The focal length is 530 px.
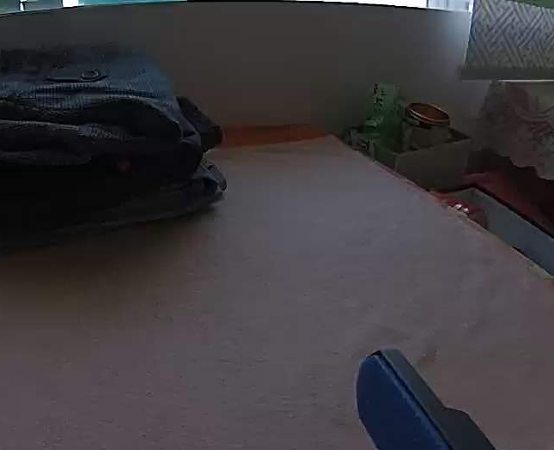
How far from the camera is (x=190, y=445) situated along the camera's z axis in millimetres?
268

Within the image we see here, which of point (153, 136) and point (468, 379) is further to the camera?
point (153, 136)

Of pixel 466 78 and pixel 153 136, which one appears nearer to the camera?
pixel 153 136

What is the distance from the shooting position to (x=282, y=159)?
2.150ft

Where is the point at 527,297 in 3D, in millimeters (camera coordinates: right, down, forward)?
(230, 65, 437)

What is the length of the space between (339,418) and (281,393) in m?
0.04

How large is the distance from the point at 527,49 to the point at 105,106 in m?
0.90

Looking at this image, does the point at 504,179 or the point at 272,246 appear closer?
the point at 272,246

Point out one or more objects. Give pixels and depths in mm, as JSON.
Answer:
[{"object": "pink mat", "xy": [133, 327], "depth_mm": 349}]

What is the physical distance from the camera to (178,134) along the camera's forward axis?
0.41 m

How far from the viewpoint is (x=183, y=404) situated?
0.29 metres

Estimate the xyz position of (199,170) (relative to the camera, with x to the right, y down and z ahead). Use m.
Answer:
(-0.070, -0.050, 0.478)

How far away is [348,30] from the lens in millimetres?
766

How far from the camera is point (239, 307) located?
0.38 metres

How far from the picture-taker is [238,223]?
0.50 metres

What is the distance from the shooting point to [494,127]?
101.4cm

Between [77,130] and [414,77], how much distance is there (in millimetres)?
665

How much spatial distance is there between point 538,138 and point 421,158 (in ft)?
1.11
